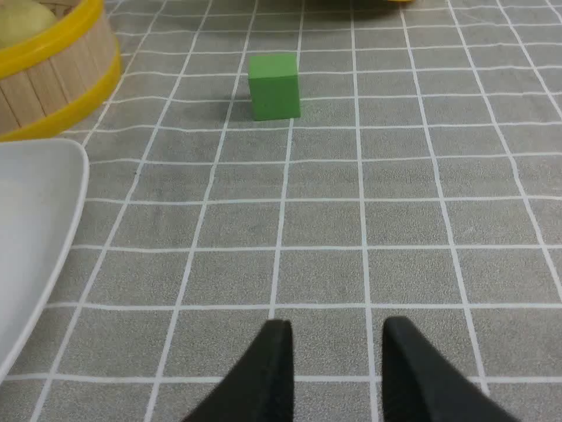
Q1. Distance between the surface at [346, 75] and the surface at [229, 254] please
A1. Approx. 21.0 cm.

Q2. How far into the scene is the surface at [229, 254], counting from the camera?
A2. Approx. 29.8 cm.

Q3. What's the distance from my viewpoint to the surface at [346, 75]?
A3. Approx. 43.6 cm.

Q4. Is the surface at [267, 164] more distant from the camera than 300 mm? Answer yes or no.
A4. Yes.

